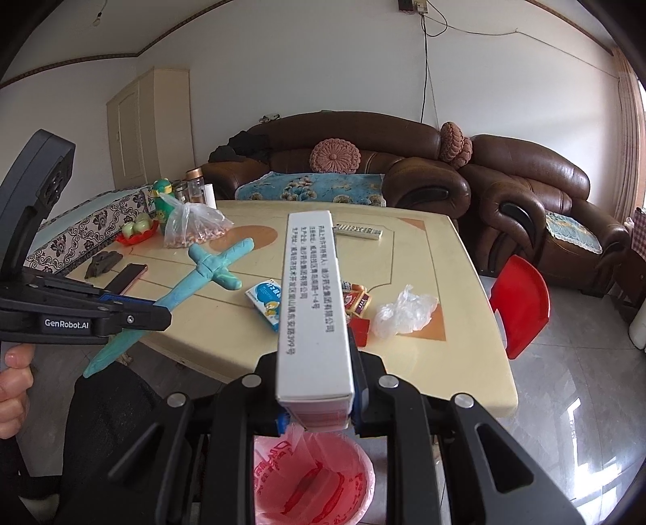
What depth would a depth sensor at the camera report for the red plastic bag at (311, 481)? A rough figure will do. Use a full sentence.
By my estimate, the red plastic bag at (311, 481) is 49 centimeters from the camera.
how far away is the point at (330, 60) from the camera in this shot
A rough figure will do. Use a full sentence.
From the lens, the point at (330, 60) is about 159 centimeters away.
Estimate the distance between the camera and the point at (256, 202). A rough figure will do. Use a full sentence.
From the viewpoint of this photo, the point at (256, 202) is 104 centimeters away.
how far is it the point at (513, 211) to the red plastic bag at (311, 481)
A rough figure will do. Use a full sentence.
The point at (513, 211) and the red plastic bag at (311, 481) sit about 153 centimeters from each other.
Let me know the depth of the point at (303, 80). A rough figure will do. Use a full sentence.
The depth at the point at (303, 80) is 176 centimeters.
